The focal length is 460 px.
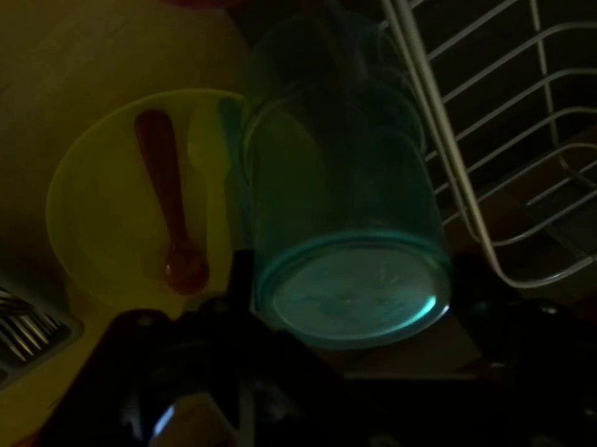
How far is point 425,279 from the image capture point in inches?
5.78

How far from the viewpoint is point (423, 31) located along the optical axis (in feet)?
0.797

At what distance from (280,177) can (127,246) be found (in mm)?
201

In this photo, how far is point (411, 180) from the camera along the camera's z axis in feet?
0.503

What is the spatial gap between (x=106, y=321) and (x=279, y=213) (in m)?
0.264

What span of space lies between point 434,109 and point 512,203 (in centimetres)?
18.2

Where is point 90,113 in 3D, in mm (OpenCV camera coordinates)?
(-121, -64, 258)

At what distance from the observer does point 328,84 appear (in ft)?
0.550

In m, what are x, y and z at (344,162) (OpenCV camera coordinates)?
(0.015, -0.020, 0.150)

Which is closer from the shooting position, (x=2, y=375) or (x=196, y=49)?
(x=196, y=49)

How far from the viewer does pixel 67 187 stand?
269 mm

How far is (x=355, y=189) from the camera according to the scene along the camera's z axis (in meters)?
0.144

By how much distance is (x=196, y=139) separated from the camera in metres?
0.282

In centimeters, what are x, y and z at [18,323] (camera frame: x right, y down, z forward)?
(-18.6, 6.7, 29.2)

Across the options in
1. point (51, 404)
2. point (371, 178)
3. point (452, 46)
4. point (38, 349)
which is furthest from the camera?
point (51, 404)

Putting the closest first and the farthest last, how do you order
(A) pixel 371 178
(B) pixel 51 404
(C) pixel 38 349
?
(A) pixel 371 178 → (C) pixel 38 349 → (B) pixel 51 404

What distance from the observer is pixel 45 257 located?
306 mm

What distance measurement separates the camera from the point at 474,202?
22.3 centimetres

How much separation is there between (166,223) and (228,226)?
0.044 m

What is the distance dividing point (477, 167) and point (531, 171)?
0.044 metres

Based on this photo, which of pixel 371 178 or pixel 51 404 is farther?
pixel 51 404

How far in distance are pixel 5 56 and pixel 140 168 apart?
9.3 centimetres

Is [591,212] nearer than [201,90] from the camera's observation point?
No
